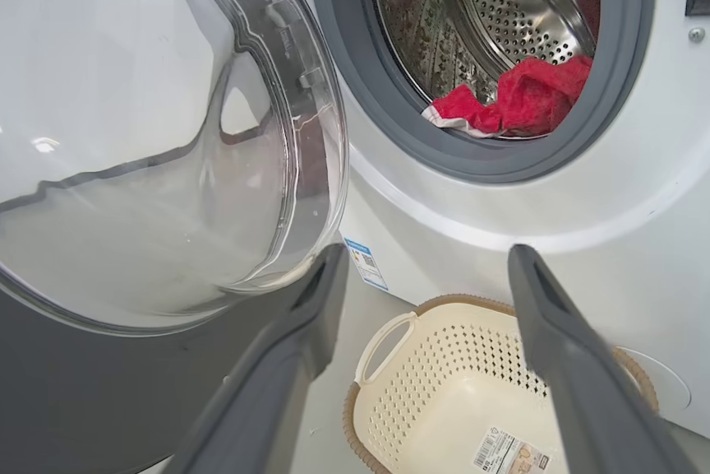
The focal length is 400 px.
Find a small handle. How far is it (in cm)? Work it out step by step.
Position in the image: (406, 319)
Edges: (355, 381), (411, 312)
Size in the image = √((411 − 355)² + (381 − 312)²) = 89 px
Actual size ≈ 10.2 cm
Depth = focal length × actual size / size in the image = 400 × 10.2 / 89 = 45.8 cm
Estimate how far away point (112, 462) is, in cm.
23.5
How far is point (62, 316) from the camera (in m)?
0.21
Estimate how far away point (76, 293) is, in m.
0.21
